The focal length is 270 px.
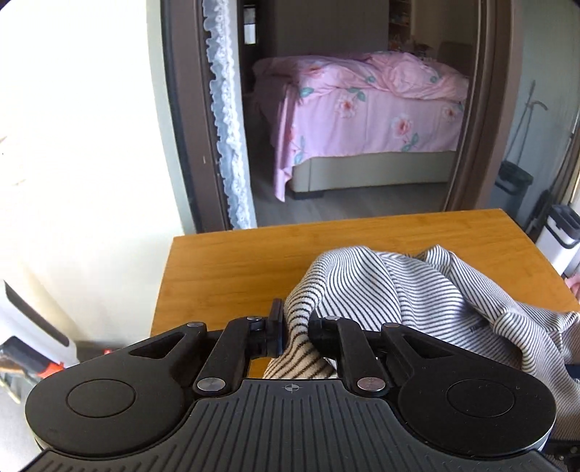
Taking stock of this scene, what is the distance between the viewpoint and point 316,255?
0.33m

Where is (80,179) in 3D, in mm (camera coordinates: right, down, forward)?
(-368, -107, 367)

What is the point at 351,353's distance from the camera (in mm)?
76

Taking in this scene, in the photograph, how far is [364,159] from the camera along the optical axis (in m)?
1.25

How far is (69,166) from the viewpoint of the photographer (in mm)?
345

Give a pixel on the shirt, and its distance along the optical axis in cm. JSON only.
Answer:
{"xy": [381, 286], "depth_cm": 19.0}

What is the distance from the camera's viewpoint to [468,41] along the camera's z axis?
5.850ft

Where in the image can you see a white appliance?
[21,326]

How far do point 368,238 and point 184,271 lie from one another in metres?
0.24

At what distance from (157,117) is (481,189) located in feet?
2.84

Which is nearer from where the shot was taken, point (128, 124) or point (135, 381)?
point (135, 381)

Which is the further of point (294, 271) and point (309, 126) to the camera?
point (309, 126)

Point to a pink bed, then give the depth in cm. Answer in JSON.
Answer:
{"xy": [369, 108], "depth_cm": 106.8}

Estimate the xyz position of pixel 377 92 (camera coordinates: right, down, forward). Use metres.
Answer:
(0.382, -0.642, 1.023)

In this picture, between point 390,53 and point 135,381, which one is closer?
point 135,381

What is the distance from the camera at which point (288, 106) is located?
104.3 cm

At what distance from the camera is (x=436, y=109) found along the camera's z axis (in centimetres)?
109.0

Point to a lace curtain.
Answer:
[225,120]

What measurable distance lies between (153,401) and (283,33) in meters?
3.27

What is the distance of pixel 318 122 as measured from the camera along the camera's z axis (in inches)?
42.15

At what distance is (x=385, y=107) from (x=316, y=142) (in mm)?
366
